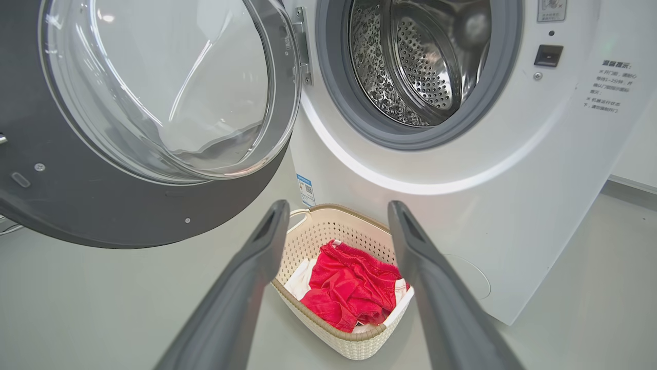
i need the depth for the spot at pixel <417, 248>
Depth: 78 mm.

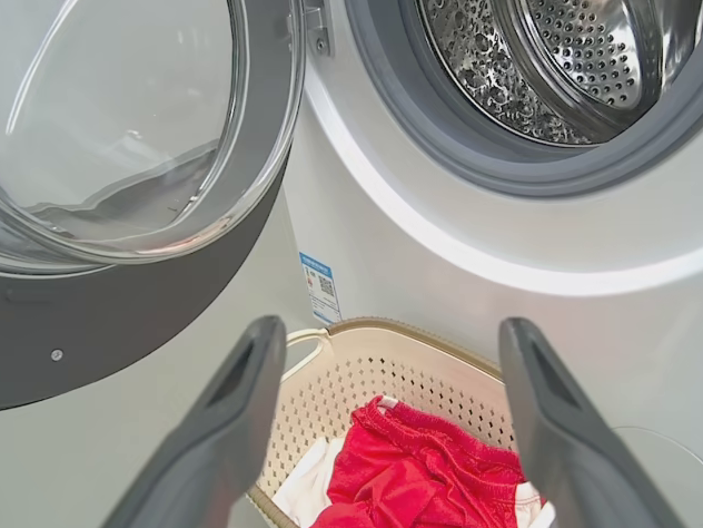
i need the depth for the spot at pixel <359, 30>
Depth: 467 mm.

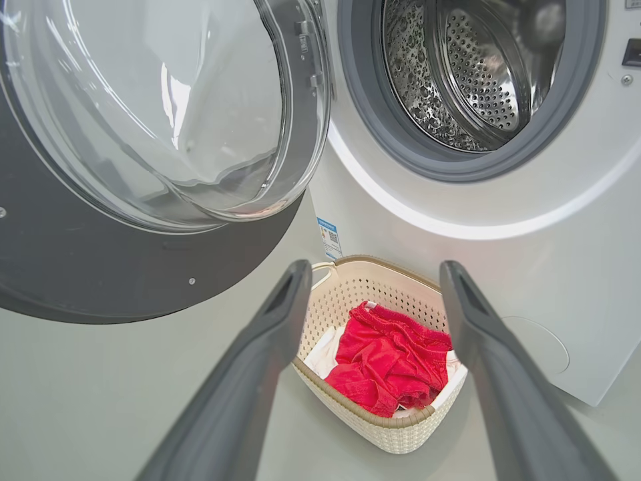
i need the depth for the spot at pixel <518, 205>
Depth: 371 mm.

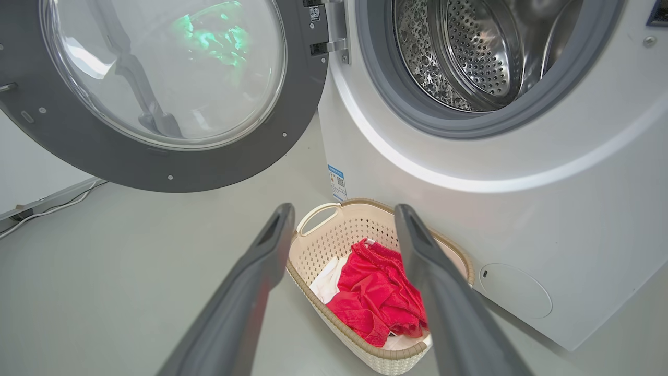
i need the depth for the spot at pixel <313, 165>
Depth: 970 mm.

